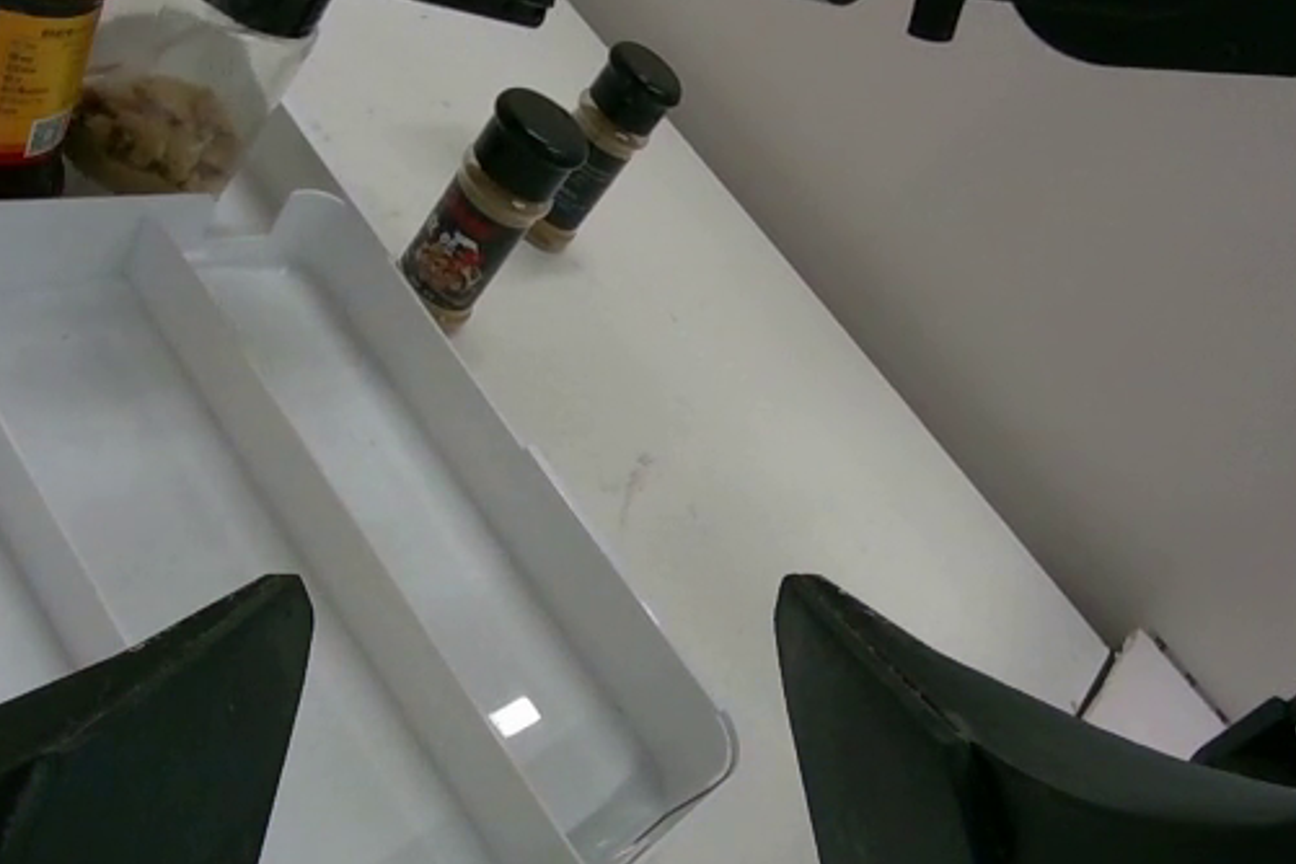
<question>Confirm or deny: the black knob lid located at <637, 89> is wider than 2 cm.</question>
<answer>Yes.</answer>
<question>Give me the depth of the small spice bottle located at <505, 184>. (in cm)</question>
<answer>Roughly 38.5 cm.</answer>
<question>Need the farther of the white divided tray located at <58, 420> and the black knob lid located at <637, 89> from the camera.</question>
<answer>the black knob lid</answer>
